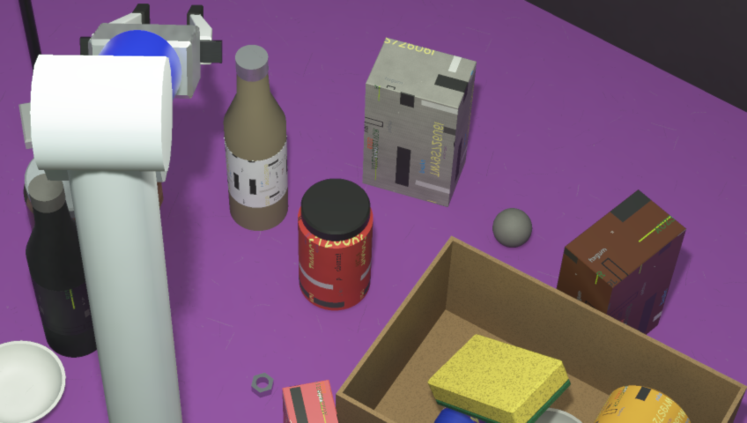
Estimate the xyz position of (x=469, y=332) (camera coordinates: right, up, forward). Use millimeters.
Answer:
(94, -118, 1665)

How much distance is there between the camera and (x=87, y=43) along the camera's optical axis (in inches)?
53.03

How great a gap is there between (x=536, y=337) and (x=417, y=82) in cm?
26.9

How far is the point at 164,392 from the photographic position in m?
1.245

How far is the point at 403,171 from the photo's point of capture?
1734 mm

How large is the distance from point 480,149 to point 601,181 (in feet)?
0.428

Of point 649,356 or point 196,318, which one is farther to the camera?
point 196,318

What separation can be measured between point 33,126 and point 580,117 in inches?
36.27

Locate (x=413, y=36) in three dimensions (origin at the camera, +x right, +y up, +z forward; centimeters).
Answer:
(4.4, 19.3, 189.5)

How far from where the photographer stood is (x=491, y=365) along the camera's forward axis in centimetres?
154.0

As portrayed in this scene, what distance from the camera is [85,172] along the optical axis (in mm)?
1053

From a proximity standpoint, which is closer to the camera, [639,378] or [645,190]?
[639,378]

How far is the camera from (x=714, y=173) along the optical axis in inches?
70.57

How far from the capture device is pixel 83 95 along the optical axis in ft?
3.332

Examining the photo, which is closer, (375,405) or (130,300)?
(130,300)

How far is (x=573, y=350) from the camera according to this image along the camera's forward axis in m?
1.605

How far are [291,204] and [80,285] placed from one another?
281 mm
